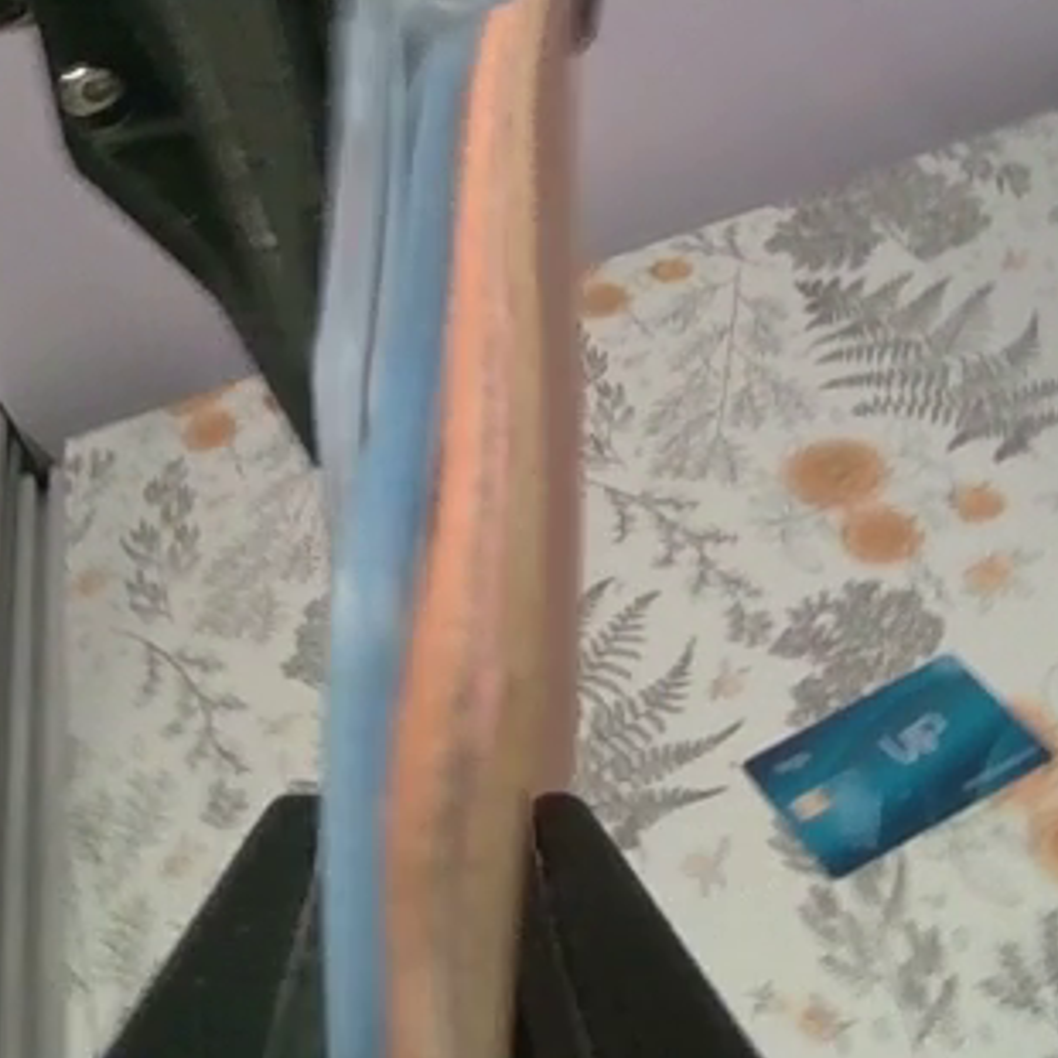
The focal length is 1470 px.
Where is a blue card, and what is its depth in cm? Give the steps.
Location: (919, 749)
Endpoints: (788, 822), (1003, 703)
Size in pixels = √((1003 − 788)² + (822 − 703)²) = 246 px
True size ≈ 8.3 cm
Depth = focal length × true size / size in pixels = 1470 × 8.3 / 246 = 49.6 cm
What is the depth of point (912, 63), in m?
0.78
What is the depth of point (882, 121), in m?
0.80
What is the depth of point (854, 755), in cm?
48.5
